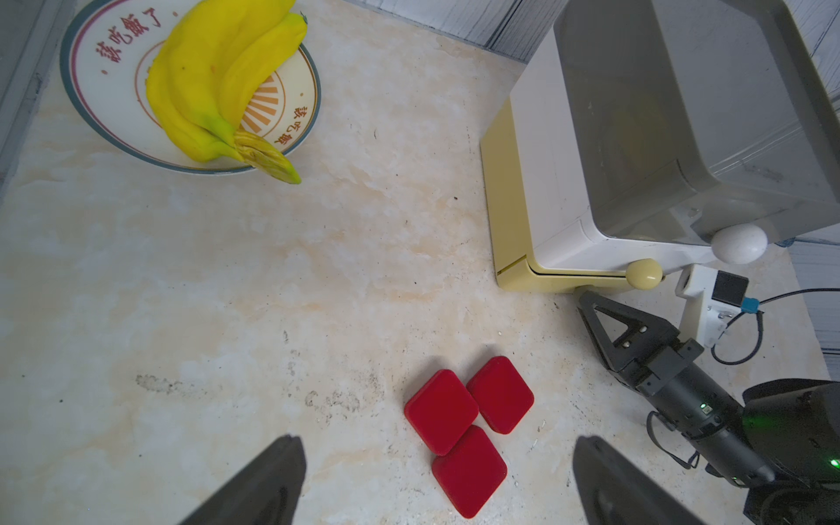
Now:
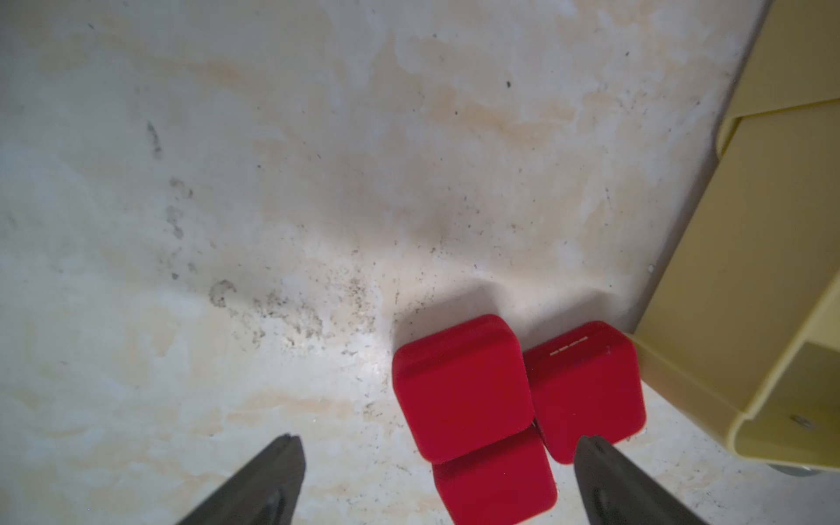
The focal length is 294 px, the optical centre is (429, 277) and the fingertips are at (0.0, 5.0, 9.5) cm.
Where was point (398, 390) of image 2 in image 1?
[410, 416]
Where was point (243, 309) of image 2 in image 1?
[321, 404]
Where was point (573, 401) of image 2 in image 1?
[493, 395]
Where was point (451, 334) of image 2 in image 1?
[422, 386]
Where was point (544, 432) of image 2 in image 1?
[486, 417]
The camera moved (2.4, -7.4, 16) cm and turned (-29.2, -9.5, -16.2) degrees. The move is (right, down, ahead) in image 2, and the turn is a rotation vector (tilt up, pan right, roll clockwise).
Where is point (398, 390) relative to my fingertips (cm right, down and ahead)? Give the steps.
In image 1: (410, 416)
Lens distortion: small
Corrected for the turn = (410, 416) rotated by (29.2, 9.5, 16.2) degrees = (445, 255)
Disparity in y = 255 - 390 = -135 px
Pixels from centre = 255 - 277 = -22 px
Depth = (focal length * move down - pixels from centre * move ahead) / disparity = (294 * (-7.4) - (-22) * 16) / (-135) = (-2175.6 - (-352)) / (-135) = -1823.6 / (-135) = 13.5 cm
Right of the camera ≈ -1.5 cm
Down from the camera ≈ 4.8 cm
From the fingertips = (right, down, depth) - fingertips = (-1.5, 4.8, 13.5) - (0.0, 5.0, 9.5) = (-1.5, -0.2, 4.0) cm
Between the fingers? no
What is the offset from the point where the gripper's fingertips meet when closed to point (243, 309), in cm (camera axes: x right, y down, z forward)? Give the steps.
In image 1: (321, 404)
Lens distortion: small
Corrected for the turn = (321, 404) rotated by (29.2, 9.5, 16.2) degrees = (371, 222)
Disparity in x = 371 - 243 = 128 px
Pixels from centre = 371 - 429 = -58 px
Depth = (focal length * move right - pixels from centre * move ahead) / disparity = (294 * 2.4 - (-58) * 16) / 128 = (705.6 - (-928)) / 128 = 1633.6 / 128 = 12.8 cm
Right of the camera = (x - centre x) * depth / focal length = (243 - 429) * 12.8 / 294 = -8.1 cm
Down from the camera = (y - centre y) * depth / focal length = (309 - 277) * 12.8 / 294 = 1.4 cm
From the fingertips = (right, down, depth) - fingertips = (-8.1, 1.4, 12.8) - (0.0, 5.0, 9.5) = (-8.1, -3.6, 3.3) cm
Between the fingers? no
